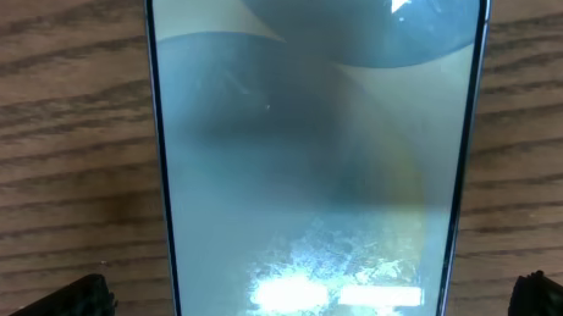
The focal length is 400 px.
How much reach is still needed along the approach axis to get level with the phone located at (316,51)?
2.0 centimeters.
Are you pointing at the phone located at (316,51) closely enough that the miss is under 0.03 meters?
No.
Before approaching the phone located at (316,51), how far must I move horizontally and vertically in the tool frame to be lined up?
Right 0.4 centimeters, up 5.4 centimeters.
